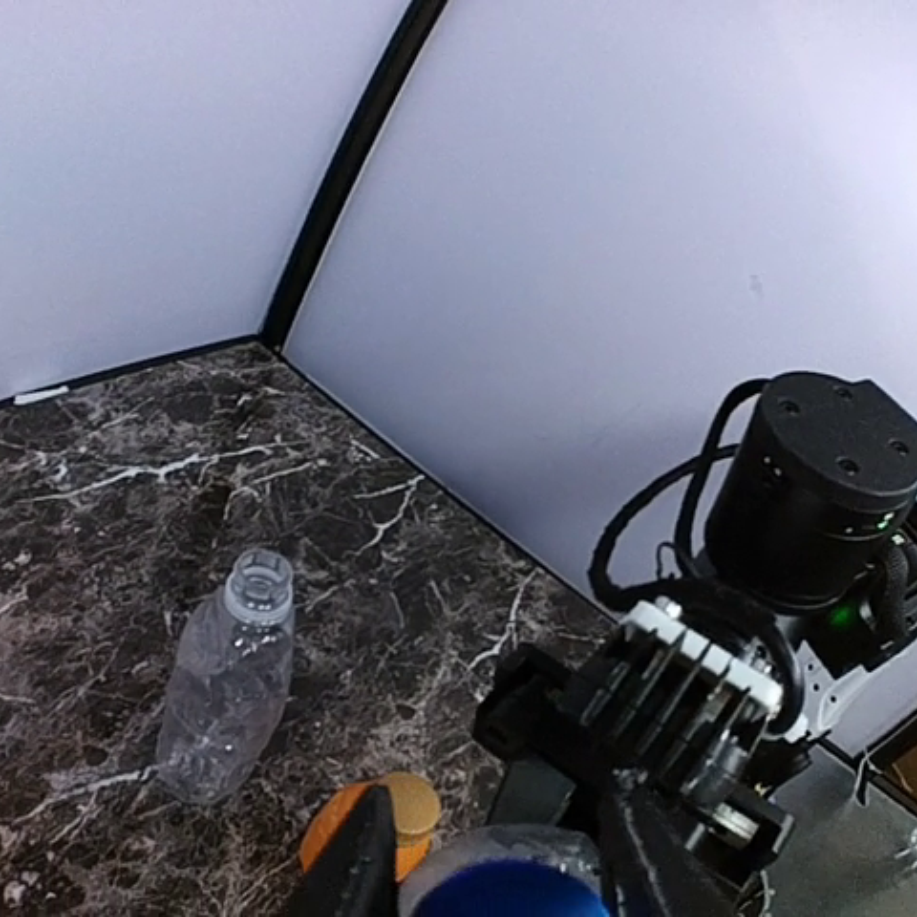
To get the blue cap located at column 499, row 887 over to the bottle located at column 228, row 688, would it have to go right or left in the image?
left

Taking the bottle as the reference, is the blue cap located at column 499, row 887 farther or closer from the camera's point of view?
closer

